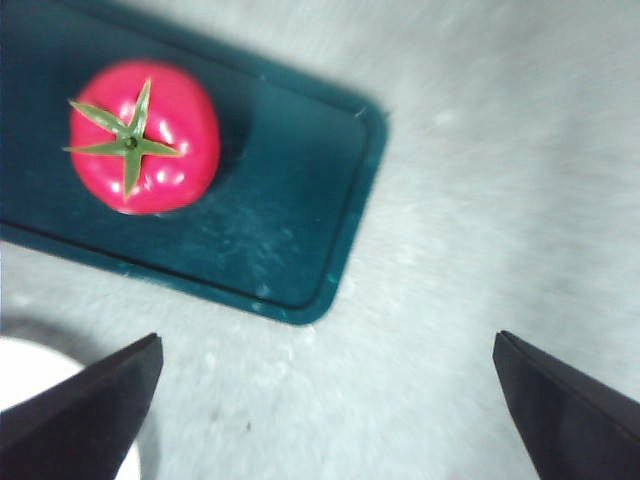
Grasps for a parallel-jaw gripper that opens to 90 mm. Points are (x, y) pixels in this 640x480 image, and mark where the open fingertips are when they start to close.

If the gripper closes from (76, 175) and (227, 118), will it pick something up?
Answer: Yes

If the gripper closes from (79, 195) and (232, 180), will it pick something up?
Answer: Yes

